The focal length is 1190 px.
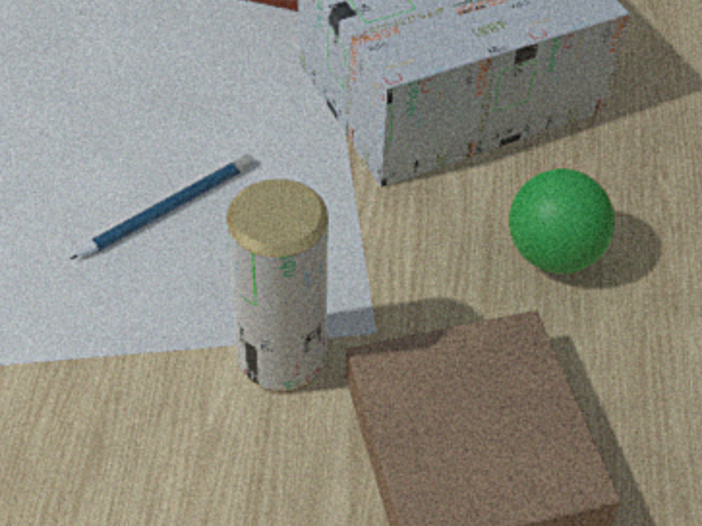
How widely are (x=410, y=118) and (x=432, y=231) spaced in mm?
76

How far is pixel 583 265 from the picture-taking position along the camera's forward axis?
735 mm

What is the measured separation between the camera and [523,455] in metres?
0.65

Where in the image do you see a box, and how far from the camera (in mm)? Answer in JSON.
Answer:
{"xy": [476, 443], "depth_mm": 649}

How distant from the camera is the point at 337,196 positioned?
80.1cm

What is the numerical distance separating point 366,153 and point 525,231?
13.8cm

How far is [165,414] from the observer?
69.3 centimetres

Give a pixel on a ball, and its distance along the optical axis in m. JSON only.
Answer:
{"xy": [561, 221], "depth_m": 0.715}

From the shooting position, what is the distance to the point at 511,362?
0.68 m

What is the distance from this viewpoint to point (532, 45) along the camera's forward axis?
76.5 cm

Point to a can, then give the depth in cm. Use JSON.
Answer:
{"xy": [279, 281], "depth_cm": 61.7}

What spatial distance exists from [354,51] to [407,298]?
164 mm

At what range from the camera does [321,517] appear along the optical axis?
2.151ft

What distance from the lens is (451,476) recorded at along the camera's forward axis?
2.088ft

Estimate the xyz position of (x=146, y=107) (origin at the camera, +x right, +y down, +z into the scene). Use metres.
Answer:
(-0.147, -0.111, 0.849)

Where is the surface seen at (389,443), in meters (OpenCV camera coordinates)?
(0.021, 0.098, 0.648)
